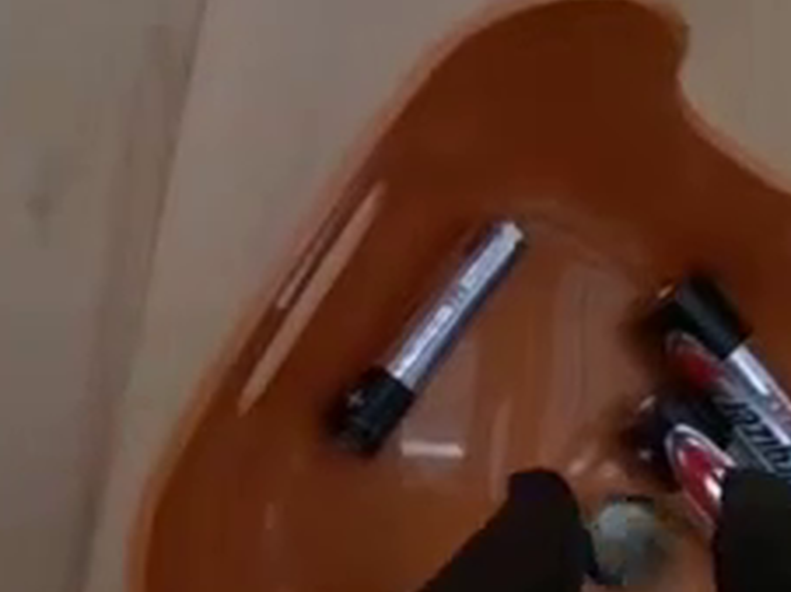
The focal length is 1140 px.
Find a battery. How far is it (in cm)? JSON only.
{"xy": [379, 401], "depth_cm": 17.0}
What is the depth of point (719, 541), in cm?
10.4
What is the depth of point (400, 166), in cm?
14.5
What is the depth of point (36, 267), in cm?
17.3
